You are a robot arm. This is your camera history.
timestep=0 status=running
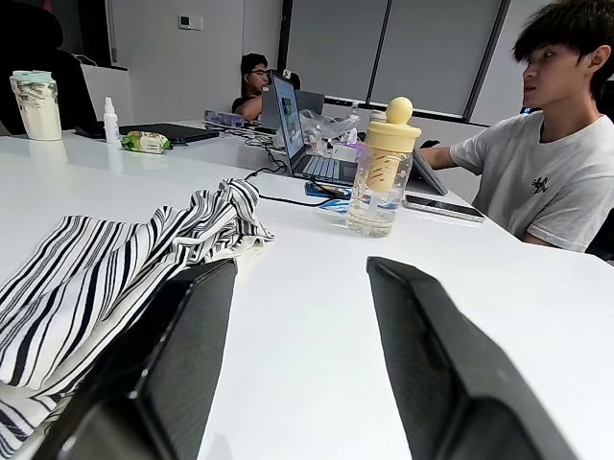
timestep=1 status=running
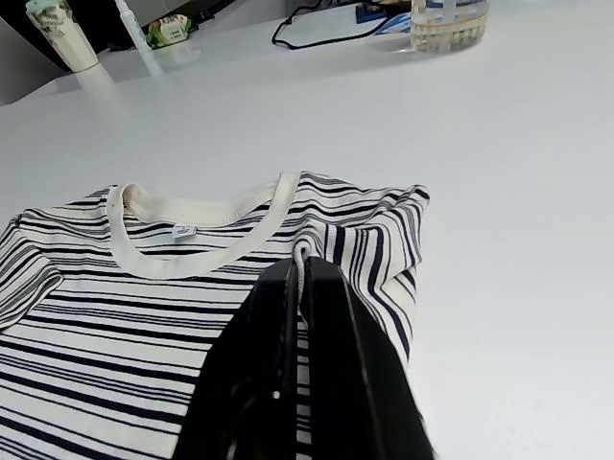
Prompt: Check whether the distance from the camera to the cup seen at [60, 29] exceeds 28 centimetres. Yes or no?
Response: Yes.

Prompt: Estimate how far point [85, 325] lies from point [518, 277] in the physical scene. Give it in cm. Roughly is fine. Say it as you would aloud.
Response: Twenty-five centimetres.

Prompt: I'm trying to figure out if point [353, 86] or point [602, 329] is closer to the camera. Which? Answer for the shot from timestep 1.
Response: Point [602, 329].

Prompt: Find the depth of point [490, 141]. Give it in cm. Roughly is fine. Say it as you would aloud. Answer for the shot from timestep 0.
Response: Ninety-seven centimetres.

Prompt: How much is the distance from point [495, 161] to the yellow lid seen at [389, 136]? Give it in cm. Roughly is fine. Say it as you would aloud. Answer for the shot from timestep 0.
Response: Seventy-four centimetres.

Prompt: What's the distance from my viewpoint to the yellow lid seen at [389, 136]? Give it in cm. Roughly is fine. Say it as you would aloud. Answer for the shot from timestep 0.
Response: Forty centimetres.

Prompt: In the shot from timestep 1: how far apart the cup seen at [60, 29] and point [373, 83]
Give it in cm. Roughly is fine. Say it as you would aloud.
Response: Eighty-three centimetres.

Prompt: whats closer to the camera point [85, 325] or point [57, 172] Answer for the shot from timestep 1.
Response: Point [85, 325].

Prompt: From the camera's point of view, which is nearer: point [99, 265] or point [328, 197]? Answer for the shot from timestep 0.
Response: Point [99, 265].

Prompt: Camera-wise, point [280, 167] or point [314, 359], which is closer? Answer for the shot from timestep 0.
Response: Point [314, 359].

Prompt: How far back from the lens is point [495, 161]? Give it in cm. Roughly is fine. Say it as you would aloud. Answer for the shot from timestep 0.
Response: Ninety-four centimetres.

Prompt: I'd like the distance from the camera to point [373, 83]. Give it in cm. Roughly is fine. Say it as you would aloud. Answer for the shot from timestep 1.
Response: Thirty-four centimetres.

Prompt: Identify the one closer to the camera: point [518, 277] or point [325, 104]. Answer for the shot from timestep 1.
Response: Point [518, 277].

